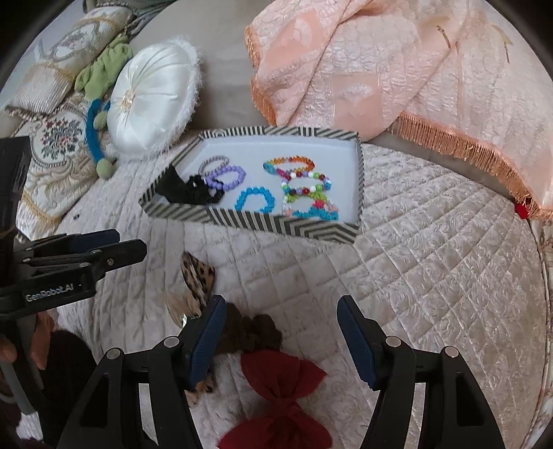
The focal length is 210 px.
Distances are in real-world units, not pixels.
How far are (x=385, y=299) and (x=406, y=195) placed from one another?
176mm

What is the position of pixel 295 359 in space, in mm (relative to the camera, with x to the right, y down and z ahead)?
(14, 93, 156)

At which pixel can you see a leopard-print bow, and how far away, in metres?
(198,276), 0.200 metres

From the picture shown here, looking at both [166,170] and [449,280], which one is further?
[166,170]

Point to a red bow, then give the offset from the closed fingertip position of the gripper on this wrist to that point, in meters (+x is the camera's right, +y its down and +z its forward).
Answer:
(279, 379), offset (0.000, 0.065, 0.009)

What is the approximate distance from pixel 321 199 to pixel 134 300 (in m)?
0.274

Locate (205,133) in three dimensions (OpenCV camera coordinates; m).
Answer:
(-0.160, -0.243, 0.401)

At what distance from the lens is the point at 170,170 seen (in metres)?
0.303

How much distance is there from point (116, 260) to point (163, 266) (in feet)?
0.436

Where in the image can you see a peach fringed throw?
[397, 68]

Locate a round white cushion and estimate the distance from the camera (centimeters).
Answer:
(152,100), 35.6 centimeters

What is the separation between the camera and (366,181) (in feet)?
0.978

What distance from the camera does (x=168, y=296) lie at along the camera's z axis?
0.719 feet

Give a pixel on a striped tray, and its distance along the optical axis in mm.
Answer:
[249,220], 247 mm

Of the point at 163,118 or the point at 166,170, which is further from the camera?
the point at 163,118

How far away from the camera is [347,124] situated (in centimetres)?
34.3

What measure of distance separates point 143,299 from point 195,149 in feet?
1.053

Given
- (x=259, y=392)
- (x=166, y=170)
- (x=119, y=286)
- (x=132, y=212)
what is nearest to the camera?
(x=259, y=392)

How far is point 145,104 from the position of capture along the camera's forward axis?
0.362 meters

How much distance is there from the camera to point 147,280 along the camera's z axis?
234 millimetres

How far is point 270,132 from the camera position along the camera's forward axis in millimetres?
371

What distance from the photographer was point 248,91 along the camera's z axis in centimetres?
41.7

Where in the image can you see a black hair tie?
(186, 190)
